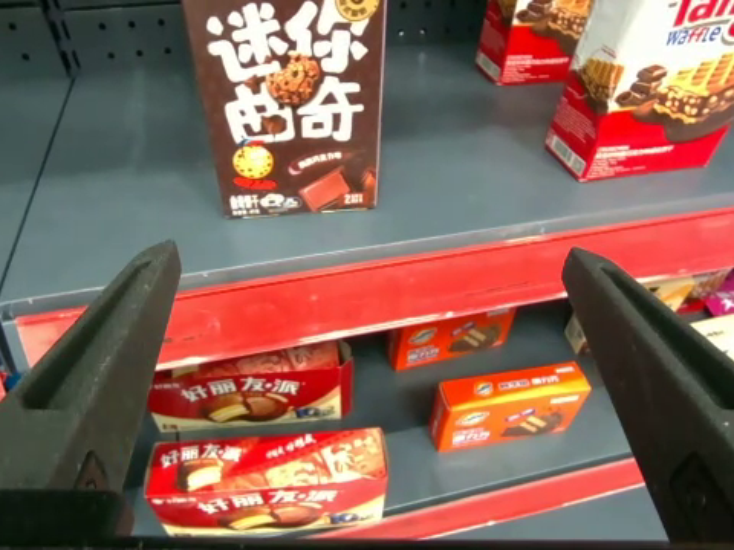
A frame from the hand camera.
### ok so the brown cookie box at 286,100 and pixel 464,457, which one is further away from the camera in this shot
Pixel 464,457.

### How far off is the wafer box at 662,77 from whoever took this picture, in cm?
28.6 cm.

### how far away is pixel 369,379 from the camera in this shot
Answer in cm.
68.0 cm.

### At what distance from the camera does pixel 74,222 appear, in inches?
11.3 in.

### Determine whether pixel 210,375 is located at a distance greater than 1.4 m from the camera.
No.

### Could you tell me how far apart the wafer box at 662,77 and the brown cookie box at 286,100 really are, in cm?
21.1 cm.

